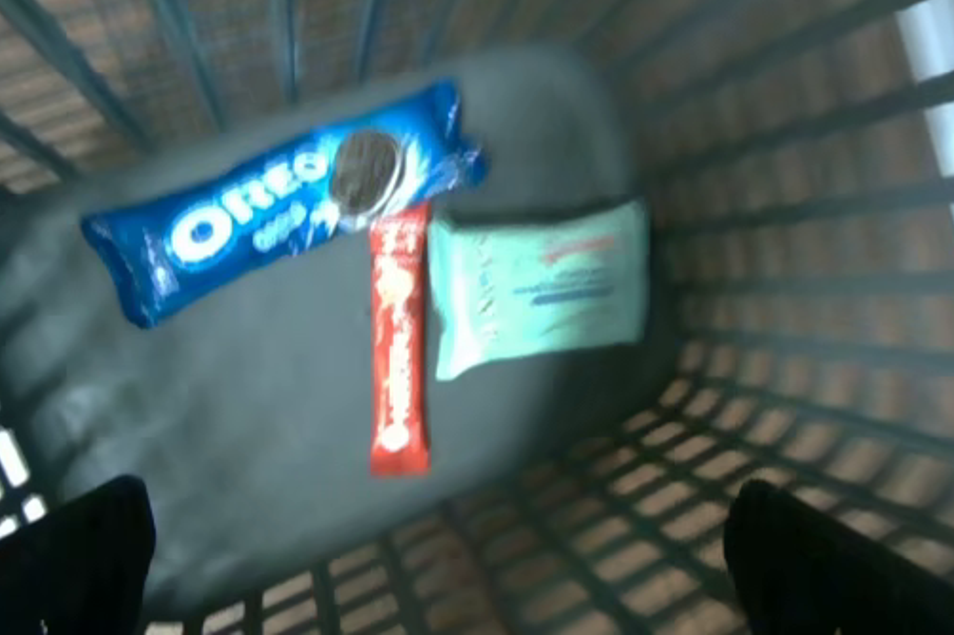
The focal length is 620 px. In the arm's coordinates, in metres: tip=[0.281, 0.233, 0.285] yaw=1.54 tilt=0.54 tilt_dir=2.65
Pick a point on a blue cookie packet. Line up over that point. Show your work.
Blue cookie packet: at (375, 162)
Where the gripper would land: (312, 365)
Error right in the picture ≈ 0.028 m
Error up in the picture ≈ 0.106 m
Picture right, in the arm's axes = (cos(yaw), sin(yaw)) = (cos(1.54), sin(1.54)) = (0.031, 1.000)
Picture up, in the arm's axes = (-sin(yaw), cos(yaw)) = (-1.000, 0.031)
Move = error right × picture right + error up × picture up = 0.028 × (0.031, 1.000) + 0.106 × (-1.000, 0.031) = (-0.105, 0.031) m
New position = tip + move = (0.281, 0.233) + (-0.105, 0.031) = (0.176, 0.264) m
Length of the move = √((-0.105)² + 0.031²) = 0.109 m
Lined up before moving (within 0.02 m)? 0.109 ≥ 0.02, so no
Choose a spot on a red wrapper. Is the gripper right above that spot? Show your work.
Red wrapper: at (400, 232)
Where the gripper would land: (312, 365)
Error right in the picture ≈ 0.045 m
Error up in the picture ≈ 0.072 m
Picture right, in the arm's axes = (cos(yaw), sin(yaw)) = (cos(1.54), sin(1.54)) = (0.031, 1.000)
Picture up, in the arm's axes = (-sin(yaw), cos(yaw)) = (-1.000, 0.031)
Move = error right × picture right + error up × picture up = 0.045 × (0.031, 1.000) + 0.072 × (-1.000, 0.031) = (-0.071, 0.047) m
New position = tip + move = (0.281, 0.233) + (-0.071, 0.047) = (0.210, 0.280) m
Length of the move = √((-0.071)² + 0.047²) = 0.085 m
Lined up (within 0.02 m)? 0.085 ≥ 0.02, so no
